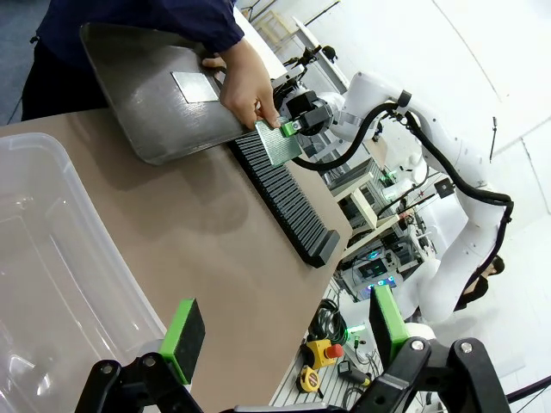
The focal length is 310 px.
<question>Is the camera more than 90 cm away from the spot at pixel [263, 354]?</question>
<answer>no</answer>
